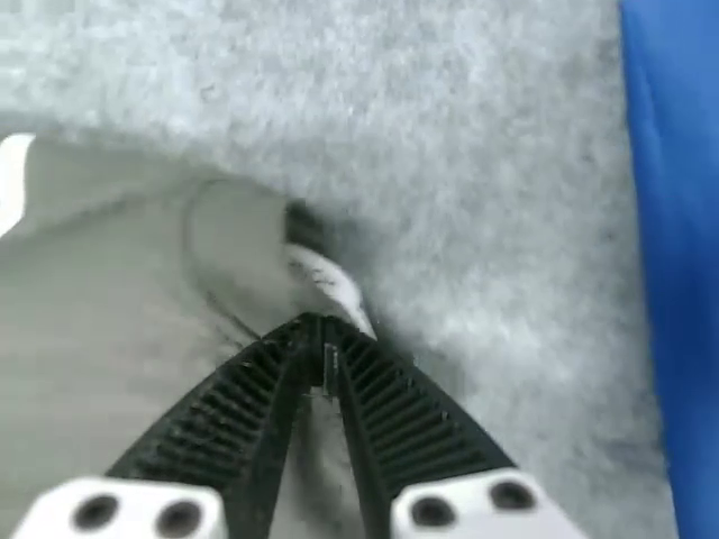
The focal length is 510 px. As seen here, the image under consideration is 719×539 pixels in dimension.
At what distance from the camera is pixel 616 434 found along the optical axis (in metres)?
0.15

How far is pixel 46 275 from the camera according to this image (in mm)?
126

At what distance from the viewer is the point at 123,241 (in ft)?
0.41

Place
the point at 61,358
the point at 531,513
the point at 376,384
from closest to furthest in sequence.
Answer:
the point at 531,513
the point at 376,384
the point at 61,358

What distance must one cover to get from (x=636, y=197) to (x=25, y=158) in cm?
14.3

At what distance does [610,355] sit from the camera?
0.452ft

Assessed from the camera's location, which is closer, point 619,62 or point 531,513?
point 531,513

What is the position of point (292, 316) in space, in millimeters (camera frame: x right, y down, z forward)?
(-15, 13, 128)

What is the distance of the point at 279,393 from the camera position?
10.4 cm

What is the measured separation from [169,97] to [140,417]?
8.4cm

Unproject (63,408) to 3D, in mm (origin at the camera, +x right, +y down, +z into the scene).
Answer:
(-78, 39, 137)

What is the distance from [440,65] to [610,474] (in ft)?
0.41

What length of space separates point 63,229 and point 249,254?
4.5 centimetres

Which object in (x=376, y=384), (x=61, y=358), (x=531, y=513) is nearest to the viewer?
(x=531, y=513)

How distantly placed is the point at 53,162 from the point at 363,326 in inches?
3.27

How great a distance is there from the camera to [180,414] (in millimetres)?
94

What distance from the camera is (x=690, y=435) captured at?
0.413 ft

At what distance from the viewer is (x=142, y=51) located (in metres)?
0.12

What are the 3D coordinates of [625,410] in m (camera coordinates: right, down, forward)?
(0.076, 0.041, 0.143)

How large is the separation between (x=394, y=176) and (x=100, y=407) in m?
0.10

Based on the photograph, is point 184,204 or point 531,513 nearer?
point 531,513

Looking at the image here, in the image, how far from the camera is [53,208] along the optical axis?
12.1 cm
